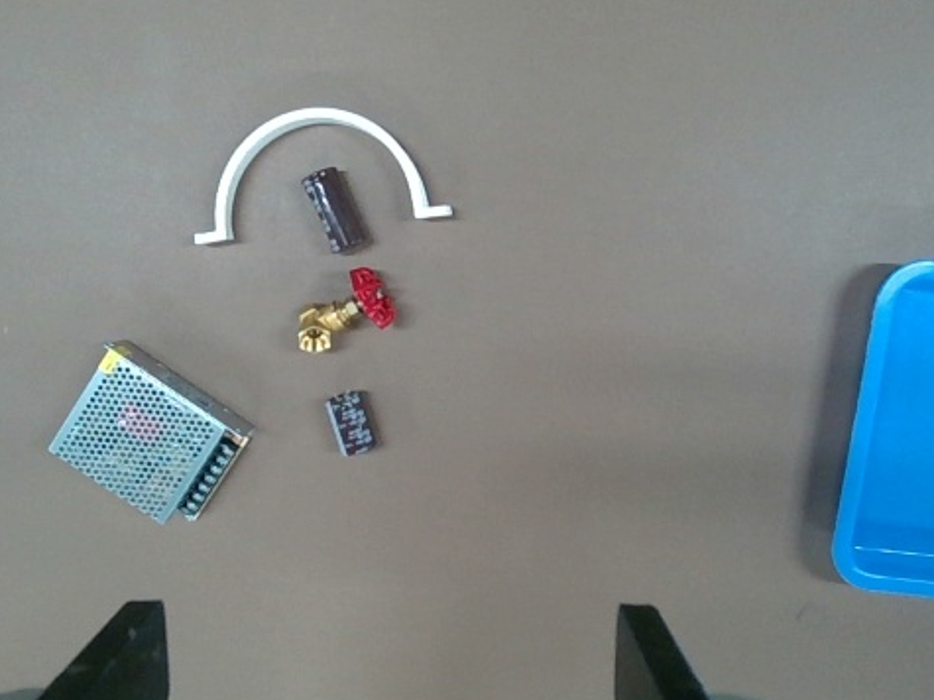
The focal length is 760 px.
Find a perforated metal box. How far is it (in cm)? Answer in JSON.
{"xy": [160, 443], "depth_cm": 60.5}
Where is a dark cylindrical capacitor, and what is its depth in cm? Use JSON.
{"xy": [325, 187], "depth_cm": 57.7}
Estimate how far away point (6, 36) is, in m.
0.593
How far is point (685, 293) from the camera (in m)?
0.608
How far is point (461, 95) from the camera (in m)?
0.591
